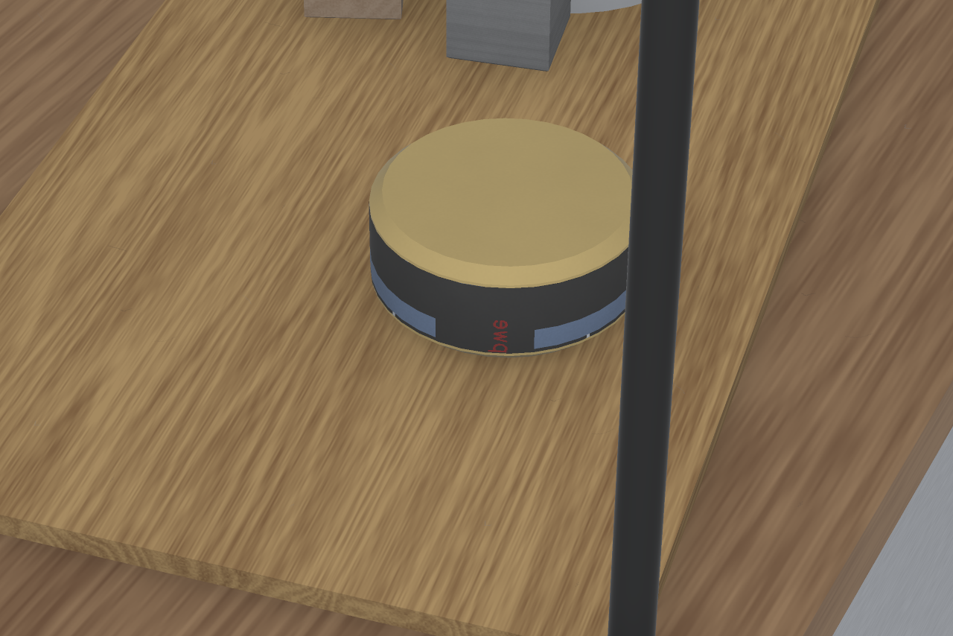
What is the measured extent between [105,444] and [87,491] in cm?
2.0

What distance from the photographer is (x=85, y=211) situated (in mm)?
861

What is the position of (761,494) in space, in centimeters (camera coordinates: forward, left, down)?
(77.0, -8.3, 5.1)

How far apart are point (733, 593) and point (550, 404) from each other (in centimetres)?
8.7

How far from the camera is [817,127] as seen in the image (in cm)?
90.1

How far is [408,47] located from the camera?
3.079ft

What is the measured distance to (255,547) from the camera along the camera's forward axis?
740 millimetres

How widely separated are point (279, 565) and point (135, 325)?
117 mm

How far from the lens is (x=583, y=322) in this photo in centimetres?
80.0

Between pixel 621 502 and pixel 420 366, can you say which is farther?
pixel 420 366

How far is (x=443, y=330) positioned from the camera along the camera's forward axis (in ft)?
2.622

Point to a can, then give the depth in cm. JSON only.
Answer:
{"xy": [502, 237], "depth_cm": 79.4}

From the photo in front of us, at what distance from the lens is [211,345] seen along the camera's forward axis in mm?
809

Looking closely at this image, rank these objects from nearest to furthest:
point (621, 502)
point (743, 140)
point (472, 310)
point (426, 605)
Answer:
point (621, 502) < point (426, 605) < point (472, 310) < point (743, 140)

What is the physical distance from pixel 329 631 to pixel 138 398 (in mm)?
107

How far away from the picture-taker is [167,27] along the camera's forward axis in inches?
37.30

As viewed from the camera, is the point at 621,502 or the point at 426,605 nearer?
the point at 621,502

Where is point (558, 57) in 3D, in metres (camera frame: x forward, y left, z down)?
(0.934, -0.029, -0.092)
